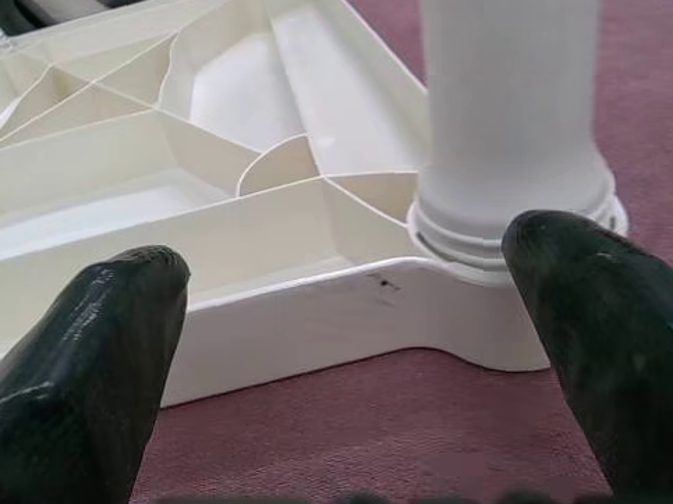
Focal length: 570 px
Query: Which sits in front relative to the camera, the spot at pixel <659, 85> or the spot at pixel <475, 426>?
Result: The spot at pixel <475, 426>
Query: Which sits in front relative to the camera, the spot at pixel <336, 220> or the spot at pixel <305, 300>?
Result: The spot at pixel <305, 300>
Query: need distance the spot at pixel <459, 351> to the spot at pixel <605, 187>
Result: Approx. 52mm
Query: Estimate depth: the spot at pixel <605, 187>.
Result: Approx. 130mm
Query: depth from camera for the spot at pixel <399, 315>
Result: Approx. 144mm
Query: Looking at this photo, what's the depth of the spot at pixel <459, 351>?
Result: Approx. 145mm
Query: Next, the distance between the spot at pixel <399, 315> and the spot at pixel <475, 426>.
Result: Approx. 31mm
